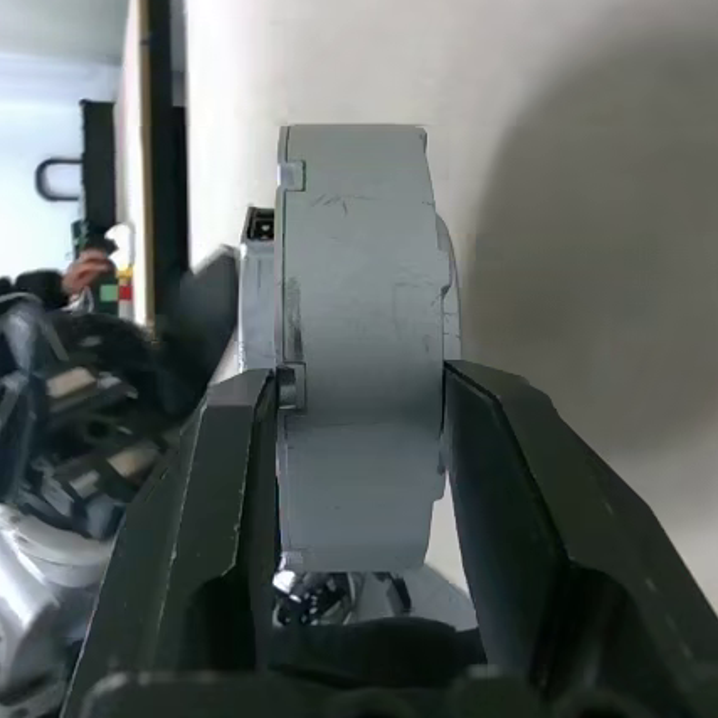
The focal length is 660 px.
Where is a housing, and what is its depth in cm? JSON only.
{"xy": [355, 332], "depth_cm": 9.5}
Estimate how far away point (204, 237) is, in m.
0.602
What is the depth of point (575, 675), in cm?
6.3
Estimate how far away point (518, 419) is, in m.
0.076
